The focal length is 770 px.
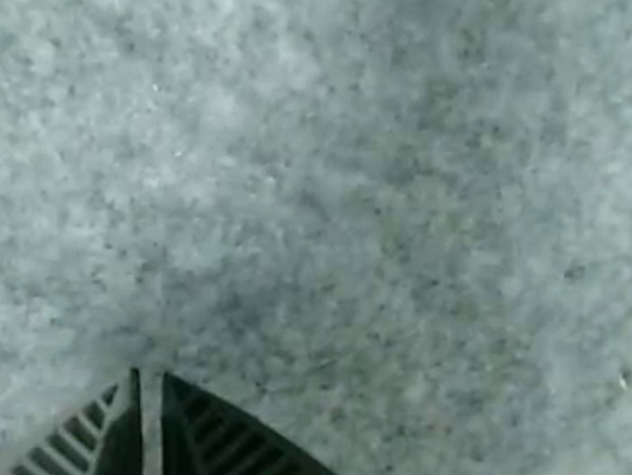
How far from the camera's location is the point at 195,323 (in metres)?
0.134

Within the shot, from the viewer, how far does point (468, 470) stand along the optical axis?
0.162 meters

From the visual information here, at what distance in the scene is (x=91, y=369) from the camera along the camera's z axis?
129mm

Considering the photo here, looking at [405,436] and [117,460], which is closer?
[117,460]

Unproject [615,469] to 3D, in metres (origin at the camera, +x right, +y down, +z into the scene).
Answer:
(0.063, 0.049, 0.174)

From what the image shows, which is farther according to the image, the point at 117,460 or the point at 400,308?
the point at 400,308

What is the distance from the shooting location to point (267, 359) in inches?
5.51

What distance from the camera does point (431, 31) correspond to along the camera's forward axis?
0.449 feet

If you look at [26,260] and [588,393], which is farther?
[588,393]

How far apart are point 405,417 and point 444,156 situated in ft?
0.167

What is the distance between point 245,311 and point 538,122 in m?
0.063

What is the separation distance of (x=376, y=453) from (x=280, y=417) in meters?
0.022

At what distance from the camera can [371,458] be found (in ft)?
0.502

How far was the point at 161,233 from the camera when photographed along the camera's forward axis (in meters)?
0.128

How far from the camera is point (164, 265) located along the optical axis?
129 mm

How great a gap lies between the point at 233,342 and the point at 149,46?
0.053 meters

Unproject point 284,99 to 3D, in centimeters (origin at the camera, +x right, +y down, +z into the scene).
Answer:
(-0.5, -2.3, 13.0)

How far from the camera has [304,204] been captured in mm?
136

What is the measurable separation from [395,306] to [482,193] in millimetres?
26

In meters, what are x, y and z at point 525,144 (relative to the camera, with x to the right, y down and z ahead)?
(0.038, -0.017, 0.148)

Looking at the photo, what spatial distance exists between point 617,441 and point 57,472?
0.124 metres
